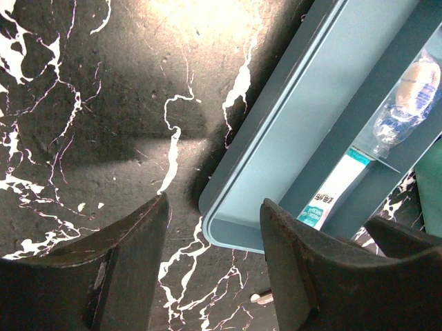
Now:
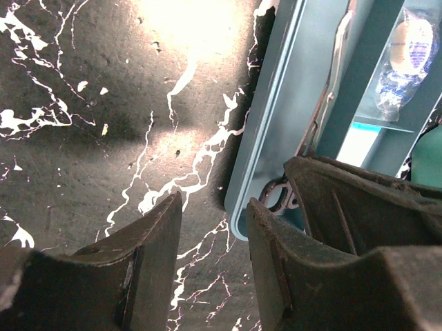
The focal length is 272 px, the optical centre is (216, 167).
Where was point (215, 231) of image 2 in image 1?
[227, 276]
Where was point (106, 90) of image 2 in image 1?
[102, 204]
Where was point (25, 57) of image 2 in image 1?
[29, 201]
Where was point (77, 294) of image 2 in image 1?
on the gripper
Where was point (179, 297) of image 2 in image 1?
[207, 328]
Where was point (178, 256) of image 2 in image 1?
[198, 301]
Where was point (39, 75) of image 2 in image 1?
[43, 210]
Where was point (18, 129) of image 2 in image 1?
[39, 250]
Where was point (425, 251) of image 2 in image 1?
on the gripper
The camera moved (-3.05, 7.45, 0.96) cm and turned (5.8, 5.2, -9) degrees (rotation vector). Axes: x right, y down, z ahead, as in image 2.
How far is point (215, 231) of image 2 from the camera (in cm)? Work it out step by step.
Match in image 1: (227, 276)
Lens distortion: small
Corrected for the turn = (227, 276) rotated by (-5.8, -5.2, 9) degrees = (182, 308)
Shift in y = 308 − 231 = 77 px
Pixels from centre = 308 − 167 = 141 px
Depth = (focal length × move down − pixels from centre × move ahead) / shift = (272 × 7.45 − 141 × 0.96) / 77 = (2026.4 − 135.36) / 77 = 1891.04 / 77 = 24.6 cm
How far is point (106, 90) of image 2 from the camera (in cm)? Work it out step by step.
Match in image 1: (102, 204)
Lens distortion: small
Corrected for the turn = (102, 204) rotated by (-5.8, -5.2, 9) degrees = (63, 213)
Shift in y = 213 − 90 = 123 px
Pixels from centre = 213 − 167 = 46 px
Depth = (focal length × move down − pixels from centre × move ahead) / shift = (272 × 7.45 − 46 × 0.96) / 123 = (2026.4 − 44.16) / 123 = 1982.24 / 123 = 16.1 cm
